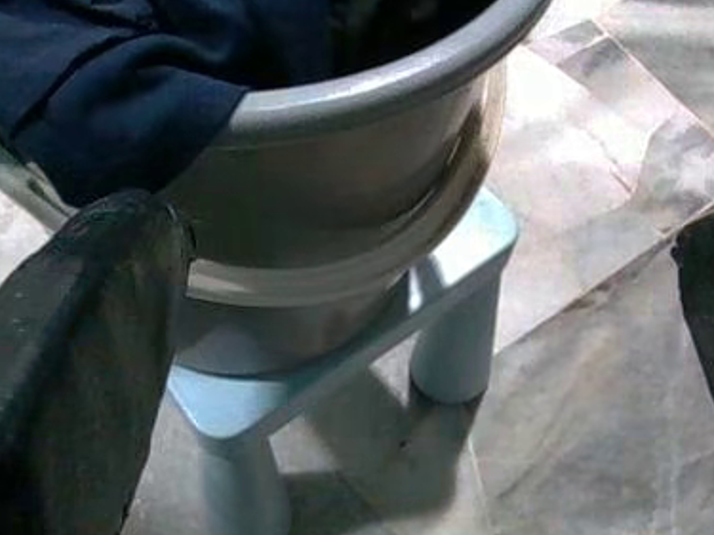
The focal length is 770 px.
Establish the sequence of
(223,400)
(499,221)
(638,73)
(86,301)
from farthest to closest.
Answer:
(638,73)
(499,221)
(223,400)
(86,301)

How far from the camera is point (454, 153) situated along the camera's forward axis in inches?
15.82

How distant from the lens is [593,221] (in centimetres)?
94.3

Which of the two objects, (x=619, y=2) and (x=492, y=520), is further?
(x=619, y=2)

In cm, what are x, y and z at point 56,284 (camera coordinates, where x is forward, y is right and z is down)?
(7.0, -2.7, 0.1)

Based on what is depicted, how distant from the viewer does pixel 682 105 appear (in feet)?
3.46

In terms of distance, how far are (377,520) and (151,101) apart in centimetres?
59.9

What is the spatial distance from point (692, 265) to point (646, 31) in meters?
1.15

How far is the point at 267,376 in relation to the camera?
0.52m

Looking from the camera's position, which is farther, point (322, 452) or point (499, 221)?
point (322, 452)

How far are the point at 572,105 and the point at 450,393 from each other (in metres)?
0.47

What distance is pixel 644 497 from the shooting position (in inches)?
30.66

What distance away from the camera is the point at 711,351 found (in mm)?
96

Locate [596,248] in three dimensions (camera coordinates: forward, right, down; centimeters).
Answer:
(92.5, 28.9, -2.3)

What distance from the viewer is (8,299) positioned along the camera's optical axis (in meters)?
0.07

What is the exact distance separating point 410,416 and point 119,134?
0.62 m

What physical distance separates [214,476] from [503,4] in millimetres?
436

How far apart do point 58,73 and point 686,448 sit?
2.498 ft

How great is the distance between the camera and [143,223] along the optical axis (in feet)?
0.29

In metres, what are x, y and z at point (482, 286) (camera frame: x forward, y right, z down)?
(0.638, 0.104, 0.016)

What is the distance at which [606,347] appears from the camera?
2.824ft

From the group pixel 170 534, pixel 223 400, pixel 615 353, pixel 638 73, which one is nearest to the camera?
pixel 223 400

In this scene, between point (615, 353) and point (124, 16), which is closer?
point (124, 16)
